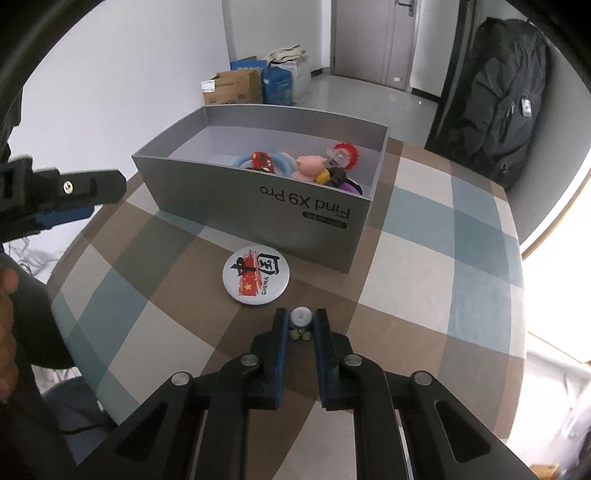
**If I'm looking through this camera, how far away is the black backpack near (x=471, y=130)? Report lengths in millimeters. Format: JSON**
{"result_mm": 282}

**If I'm looking through this camera, how far away is the grey box near (x=314, y=222)? Report lengths in millimeters. Format: JSON**
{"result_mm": 116}

**If I'm looking through this camera, how far away is the round white badge near (x=255, y=276)? Report lengths in millimeters. Format: JSON**
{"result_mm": 137}

**Give your best guess for how wide the round white badge near (x=255, y=276) is. Report lengths in millimeters. Format: JSON**
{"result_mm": 41}

**need distance the round white badge near (x=255, y=276) to the black backpack near (x=471, y=130)
Report lengths in millimeters. Format: JSON**
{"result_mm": 442}

